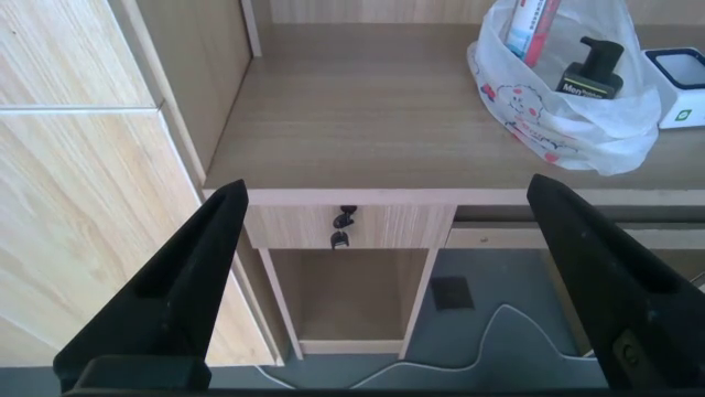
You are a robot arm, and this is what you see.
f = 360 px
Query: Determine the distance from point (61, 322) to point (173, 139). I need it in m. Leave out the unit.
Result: 0.57
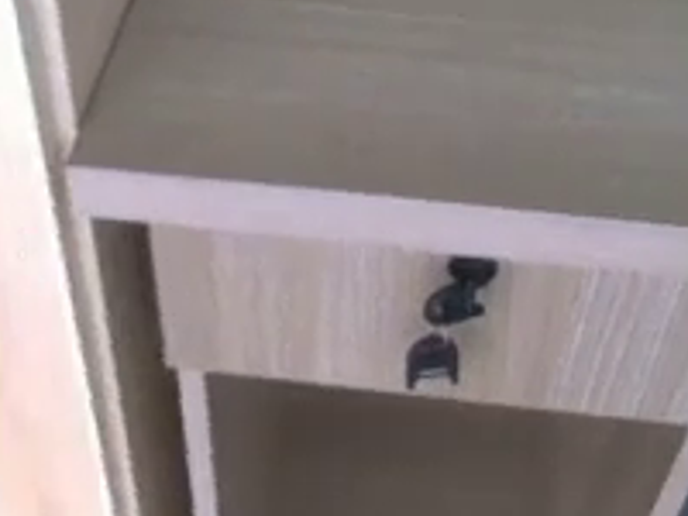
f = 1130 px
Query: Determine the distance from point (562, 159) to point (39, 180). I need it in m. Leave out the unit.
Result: 0.22
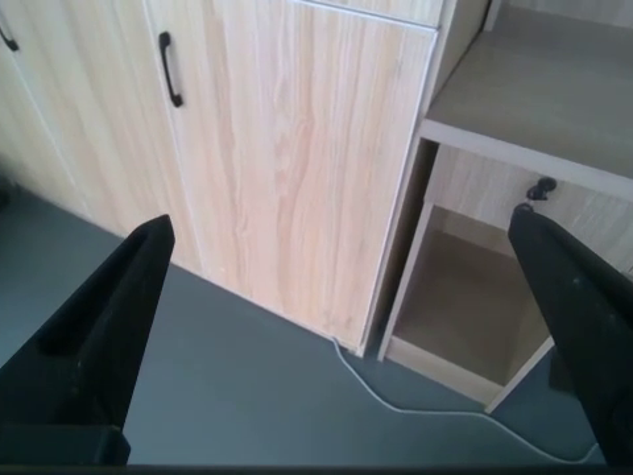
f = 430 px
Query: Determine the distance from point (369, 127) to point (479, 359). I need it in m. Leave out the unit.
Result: 0.63
